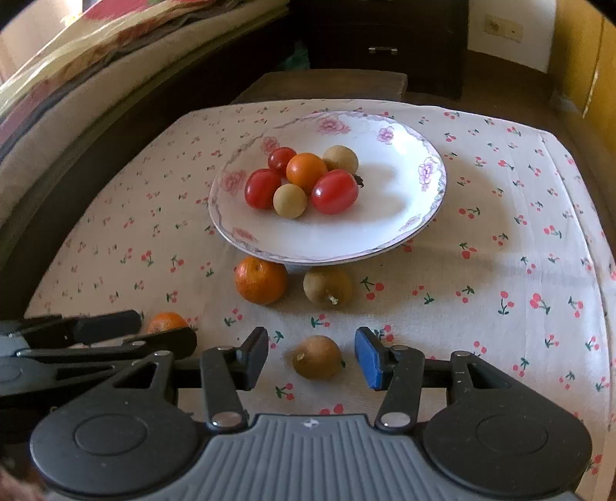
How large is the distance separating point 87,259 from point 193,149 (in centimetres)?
19.2

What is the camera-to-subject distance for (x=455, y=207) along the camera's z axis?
0.21 m

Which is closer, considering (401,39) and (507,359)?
(507,359)

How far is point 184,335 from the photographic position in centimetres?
16.2

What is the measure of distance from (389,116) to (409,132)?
0.09m

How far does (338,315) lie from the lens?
17.9cm

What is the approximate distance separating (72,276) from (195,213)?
168 millimetres

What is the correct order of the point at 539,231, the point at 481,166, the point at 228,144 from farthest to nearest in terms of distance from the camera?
the point at 228,144, the point at 481,166, the point at 539,231

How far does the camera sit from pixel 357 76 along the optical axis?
40.2cm

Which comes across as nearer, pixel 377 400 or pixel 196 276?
pixel 377 400

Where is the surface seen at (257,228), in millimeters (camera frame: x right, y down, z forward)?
(-43, -29, 215)

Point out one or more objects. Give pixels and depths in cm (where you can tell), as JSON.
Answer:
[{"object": "little brown fruit", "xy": [317, 362], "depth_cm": 14.5}, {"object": "white plate", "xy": [389, 231]}]

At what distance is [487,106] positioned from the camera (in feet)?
2.47

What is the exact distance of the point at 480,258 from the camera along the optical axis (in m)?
0.18

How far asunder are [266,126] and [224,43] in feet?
1.24

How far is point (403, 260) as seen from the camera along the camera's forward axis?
0.19 m

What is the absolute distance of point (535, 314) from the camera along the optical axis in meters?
0.15

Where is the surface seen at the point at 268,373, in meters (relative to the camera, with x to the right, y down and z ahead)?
(-0.027, 0.065, 0.166)
